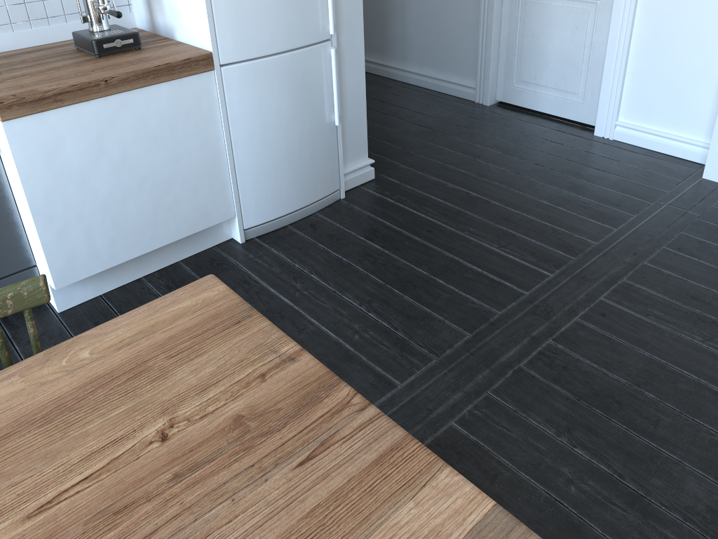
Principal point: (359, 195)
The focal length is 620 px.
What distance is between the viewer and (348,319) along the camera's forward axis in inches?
90.5

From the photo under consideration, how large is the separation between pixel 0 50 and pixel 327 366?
1.85m

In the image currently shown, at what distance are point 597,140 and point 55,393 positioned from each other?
3360 mm

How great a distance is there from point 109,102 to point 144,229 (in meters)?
0.54

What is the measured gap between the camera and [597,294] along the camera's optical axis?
237 centimetres

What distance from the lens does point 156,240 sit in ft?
8.24

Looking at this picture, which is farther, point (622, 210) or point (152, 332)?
point (622, 210)

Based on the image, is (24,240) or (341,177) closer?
(24,240)

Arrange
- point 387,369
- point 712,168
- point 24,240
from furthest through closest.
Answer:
point 712,168 → point 24,240 → point 387,369

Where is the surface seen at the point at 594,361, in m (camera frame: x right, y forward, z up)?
(0.79, 2.06, -0.55)

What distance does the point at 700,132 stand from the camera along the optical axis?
10.9 ft

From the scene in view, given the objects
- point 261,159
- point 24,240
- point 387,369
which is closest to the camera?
point 387,369

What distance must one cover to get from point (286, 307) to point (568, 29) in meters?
2.53

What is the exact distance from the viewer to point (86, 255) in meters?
2.33

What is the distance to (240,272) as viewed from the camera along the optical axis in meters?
2.60

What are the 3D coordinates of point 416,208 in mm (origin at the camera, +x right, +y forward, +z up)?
(282, 3043, -60)

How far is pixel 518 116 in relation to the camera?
4125mm

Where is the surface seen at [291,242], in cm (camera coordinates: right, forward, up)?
(-31, 280, -21)

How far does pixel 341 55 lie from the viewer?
9.66 feet

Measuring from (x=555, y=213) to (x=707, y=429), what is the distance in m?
1.30

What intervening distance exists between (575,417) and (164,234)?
1.67m

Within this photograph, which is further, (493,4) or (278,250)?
(493,4)

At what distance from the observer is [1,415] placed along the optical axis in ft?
3.27
